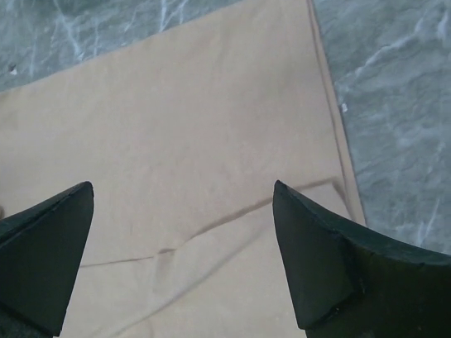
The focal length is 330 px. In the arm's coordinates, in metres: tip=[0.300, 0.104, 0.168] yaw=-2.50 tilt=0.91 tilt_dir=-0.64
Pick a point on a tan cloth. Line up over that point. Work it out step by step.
Tan cloth: at (183, 123)
Going straight down, the gripper lands at: (249, 169)
Offset right in the image: about -0.063 m
Offset up in the image: about 0.044 m
Image right, in the arm's axes = (cos(yaw), sin(yaw)) = (cos(-2.50), sin(-2.50)) = (-0.801, -0.598)
Image up, in the arm's axes = (-sin(yaw), cos(yaw)) = (0.598, -0.801)
Move = offset right * image right + offset up * image up = -0.063 * (-0.801, -0.598) + 0.044 * (0.598, -0.801) = (0.077, 0.002) m
Target = tip + move = (0.300, 0.104) + (0.077, 0.002) = (0.377, 0.106) m
Distance to move = sqrt(0.077^2 + 0.002^2) = 0.077 m
Lined up before moving (within 0.02 m)? 0.077 >= 0.02, so no
